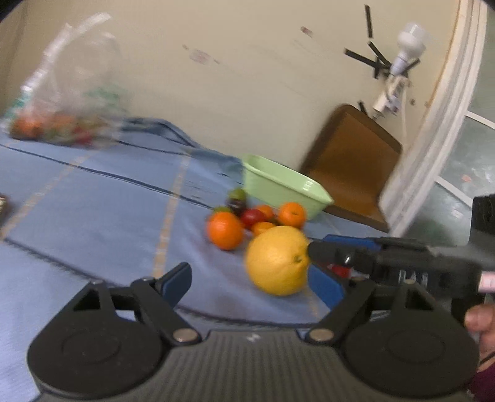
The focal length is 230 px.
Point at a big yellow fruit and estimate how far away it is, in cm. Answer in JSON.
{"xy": [277, 261], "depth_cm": 18.2}
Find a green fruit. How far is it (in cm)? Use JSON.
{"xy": [238, 193], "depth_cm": 32.7}
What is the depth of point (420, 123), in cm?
63.7
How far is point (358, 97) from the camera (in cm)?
53.0
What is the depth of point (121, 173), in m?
0.274
